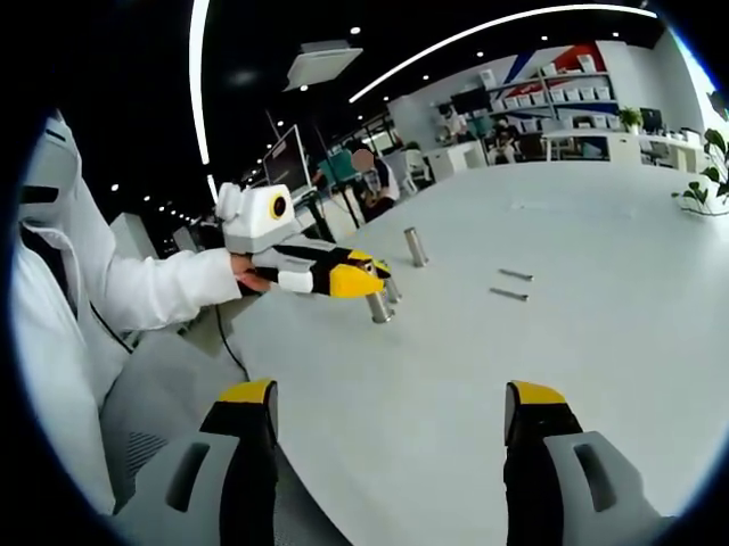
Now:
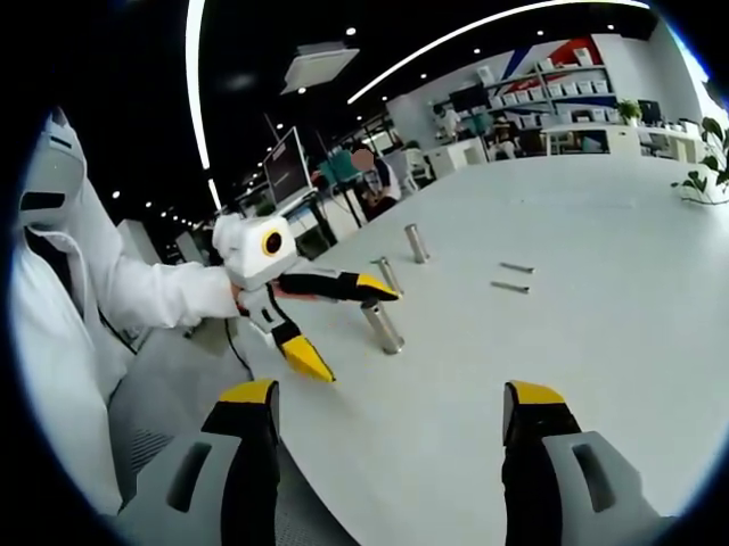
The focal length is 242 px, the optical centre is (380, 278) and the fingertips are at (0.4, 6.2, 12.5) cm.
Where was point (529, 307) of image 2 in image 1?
[527, 313]
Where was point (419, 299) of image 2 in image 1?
[418, 302]
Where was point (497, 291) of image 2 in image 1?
[496, 297]
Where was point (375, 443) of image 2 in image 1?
[368, 443]
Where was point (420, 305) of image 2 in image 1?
[420, 308]
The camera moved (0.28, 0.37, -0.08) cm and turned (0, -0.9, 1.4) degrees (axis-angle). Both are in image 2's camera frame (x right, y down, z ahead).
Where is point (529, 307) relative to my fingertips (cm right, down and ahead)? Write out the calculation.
Same point in image 1: (527, 313)
Lens distortion: too large to triangulate
Estimated depth ≈ 21.9 cm
Right of the camera ≈ 15.6 cm
Down from the camera ≈ 3.1 cm
From the fingertips = (right, down, depth) − fingertips = (15.6, 3.1, 21.9) − (0.4, 6.2, 12.5) = (15.2, -3.1, 9.4) cm
Would closing now pinch that exact spot? no
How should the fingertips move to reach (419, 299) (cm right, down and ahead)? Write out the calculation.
Same point in image 1: (418, 302)
Lens distortion: small
With the camera's turn undone = (418, 302) rotated by (0, 0.9, -1.4) degrees = (422, 301)
Shift in x = 422 − 419 = 3 px, too small to triangulate
Estimated depth ≈ 31.6 cm
Right of the camera = (x − centre x) × depth ÷ focal length = (419 − 380) × 31.6 ÷ 242 = 5.1 cm
Down from the camera = (y − centre y) × depth ÷ focal length = (299 − 278) × 31.6 ÷ 242 = 2.7 cm
From the fingertips = (right, down, depth) − fingertips = (5.1, 2.7, 31.6) − (0.4, 6.2, 12.5) = (4.7, -3.5, 19.1) cm
Would closing now pinch that exact spot? no
